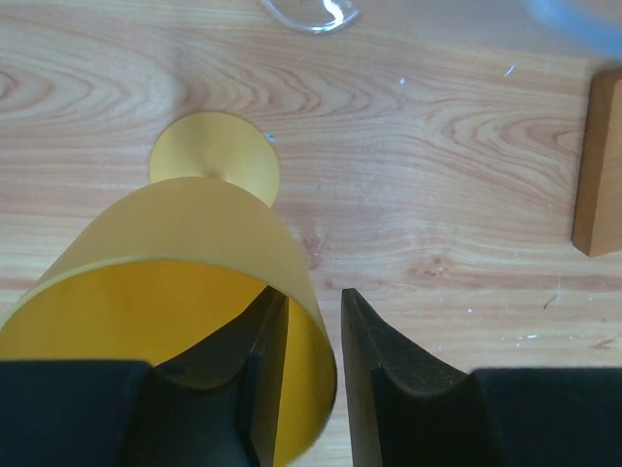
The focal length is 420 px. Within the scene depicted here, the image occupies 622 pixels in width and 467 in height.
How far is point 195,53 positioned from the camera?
0.214m

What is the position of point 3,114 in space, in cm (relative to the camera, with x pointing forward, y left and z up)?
(21.6, 15.9, 6.1)

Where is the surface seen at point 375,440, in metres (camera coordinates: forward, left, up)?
(0.063, -0.010, -0.032)

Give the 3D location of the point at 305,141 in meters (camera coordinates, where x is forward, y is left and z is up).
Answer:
(0.243, 0.003, 0.053)

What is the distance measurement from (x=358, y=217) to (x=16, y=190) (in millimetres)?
199

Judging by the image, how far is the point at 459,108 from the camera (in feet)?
0.806

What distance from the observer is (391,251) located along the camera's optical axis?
0.286m

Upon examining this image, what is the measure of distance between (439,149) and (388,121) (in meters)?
0.039

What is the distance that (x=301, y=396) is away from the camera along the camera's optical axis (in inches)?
5.03

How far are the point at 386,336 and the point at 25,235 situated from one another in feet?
0.790

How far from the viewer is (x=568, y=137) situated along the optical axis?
10.38 inches

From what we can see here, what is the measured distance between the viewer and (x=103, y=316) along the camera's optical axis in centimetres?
13.9

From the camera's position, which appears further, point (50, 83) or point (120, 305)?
point (50, 83)

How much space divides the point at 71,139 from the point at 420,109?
194 mm

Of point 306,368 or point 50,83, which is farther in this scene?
point 50,83

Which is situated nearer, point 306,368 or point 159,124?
point 306,368

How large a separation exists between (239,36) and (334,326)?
201mm

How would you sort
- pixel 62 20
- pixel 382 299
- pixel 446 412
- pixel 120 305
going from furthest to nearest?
pixel 382 299
pixel 62 20
pixel 120 305
pixel 446 412

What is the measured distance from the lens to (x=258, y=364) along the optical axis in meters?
0.079

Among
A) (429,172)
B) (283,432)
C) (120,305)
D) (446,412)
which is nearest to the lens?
(446,412)

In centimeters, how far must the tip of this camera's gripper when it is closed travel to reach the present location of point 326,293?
14.7

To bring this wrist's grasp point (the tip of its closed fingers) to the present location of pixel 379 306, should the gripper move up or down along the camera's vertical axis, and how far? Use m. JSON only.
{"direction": "down", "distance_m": 0.034}

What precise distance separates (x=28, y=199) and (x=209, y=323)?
0.154 metres

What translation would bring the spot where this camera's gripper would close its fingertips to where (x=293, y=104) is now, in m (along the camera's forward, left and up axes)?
(0.084, 0.010, 0.091)

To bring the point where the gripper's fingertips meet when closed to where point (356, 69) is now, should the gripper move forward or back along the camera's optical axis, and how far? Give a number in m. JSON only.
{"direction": "forward", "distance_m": 0.079}

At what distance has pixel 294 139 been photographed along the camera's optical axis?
24.2 cm

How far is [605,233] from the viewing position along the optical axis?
0.913ft
